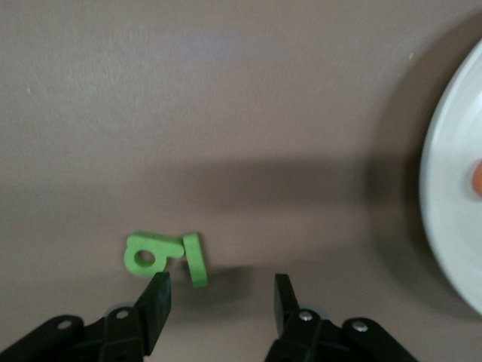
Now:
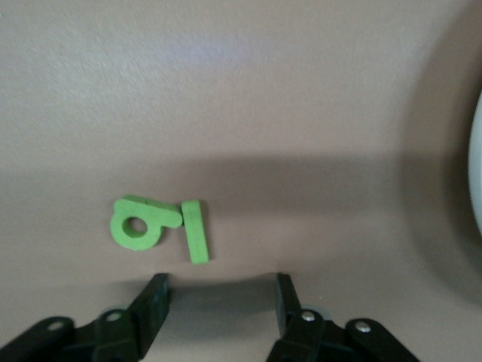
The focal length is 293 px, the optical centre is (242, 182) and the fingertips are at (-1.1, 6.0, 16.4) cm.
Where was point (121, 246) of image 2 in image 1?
[133, 275]
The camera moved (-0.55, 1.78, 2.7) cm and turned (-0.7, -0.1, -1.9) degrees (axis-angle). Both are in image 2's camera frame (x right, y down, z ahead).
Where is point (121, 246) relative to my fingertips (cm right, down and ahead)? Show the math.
Same point in image 1: (133, 275)
Lens distortion: small
With the camera's turn undone = (133, 275) rotated by (0.7, 0.1, 1.9) degrees = (131, 267)
Parallax in y = 267 - 246 = 21 px
Pixels from centre = 267 - 182 = 85 px
Depth = (focal length * move down - pixels from centre * move ahead) / parallax = (293 * 1.78 - 85 * 2.7) / 21 = (521.54 - 229.5) / 21 = 292.04 / 21 = 13.9 cm
Right of the camera = (x - centre x) * depth / focal length = (121 - 242) * 13.9 / 293 = -5.7 cm
Down from the camera = (y - centre y) * depth / focal length = (246 - 182) * 13.9 / 293 = 3.0 cm
From the fingertips = (right, down, depth) - fingertips = (-5.7, 3.0, 13.9) - (-1.1, 6.0, 16.4) = (-4.6, -3.0, -2.5) cm
Is that point where the fingertips would close? no
